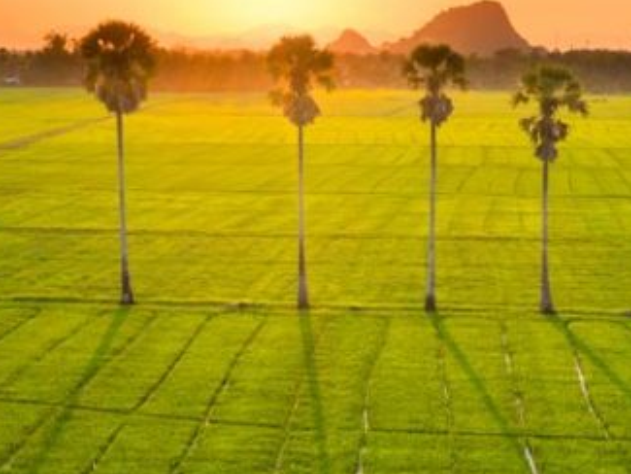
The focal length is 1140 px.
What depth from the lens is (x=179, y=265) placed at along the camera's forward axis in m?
73.5

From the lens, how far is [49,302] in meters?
60.6

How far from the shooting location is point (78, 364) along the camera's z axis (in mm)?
48631

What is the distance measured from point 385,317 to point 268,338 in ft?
22.4

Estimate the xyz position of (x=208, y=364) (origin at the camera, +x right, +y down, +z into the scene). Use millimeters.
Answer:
(-4453, 5395, 48567)

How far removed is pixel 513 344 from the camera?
167 feet

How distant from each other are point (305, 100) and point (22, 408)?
81.9ft

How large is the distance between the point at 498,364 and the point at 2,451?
66.5ft

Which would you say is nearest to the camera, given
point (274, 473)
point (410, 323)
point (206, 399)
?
point (274, 473)

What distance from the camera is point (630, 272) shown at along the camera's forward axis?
227 ft

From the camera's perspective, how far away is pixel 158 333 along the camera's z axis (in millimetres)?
54003

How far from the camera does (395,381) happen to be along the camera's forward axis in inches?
1782

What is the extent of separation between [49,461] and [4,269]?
120 feet

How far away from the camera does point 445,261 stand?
73.6m

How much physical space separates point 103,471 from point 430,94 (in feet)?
100

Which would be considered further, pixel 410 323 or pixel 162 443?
pixel 410 323

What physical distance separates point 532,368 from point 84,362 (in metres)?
18.8

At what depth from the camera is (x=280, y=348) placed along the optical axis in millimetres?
50962

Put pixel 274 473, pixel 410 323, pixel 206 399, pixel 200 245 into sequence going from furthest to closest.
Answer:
pixel 200 245
pixel 410 323
pixel 206 399
pixel 274 473

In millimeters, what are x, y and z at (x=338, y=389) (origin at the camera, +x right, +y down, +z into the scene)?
(922, 5971, 44393)

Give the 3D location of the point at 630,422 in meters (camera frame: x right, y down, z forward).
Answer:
(11.26, 6.64, 39.53)

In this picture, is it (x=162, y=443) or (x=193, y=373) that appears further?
(x=193, y=373)

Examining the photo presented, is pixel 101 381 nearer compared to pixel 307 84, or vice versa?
pixel 101 381
